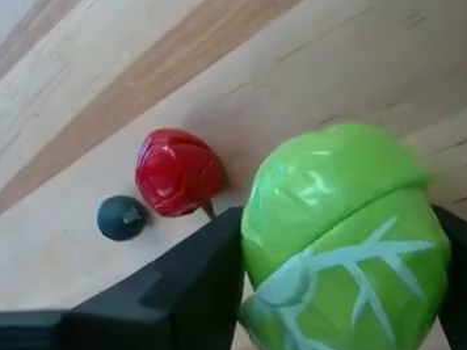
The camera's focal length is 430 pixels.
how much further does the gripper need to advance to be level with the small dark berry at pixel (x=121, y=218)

2.6 centimetres

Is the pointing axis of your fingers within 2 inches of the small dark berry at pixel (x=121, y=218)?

no

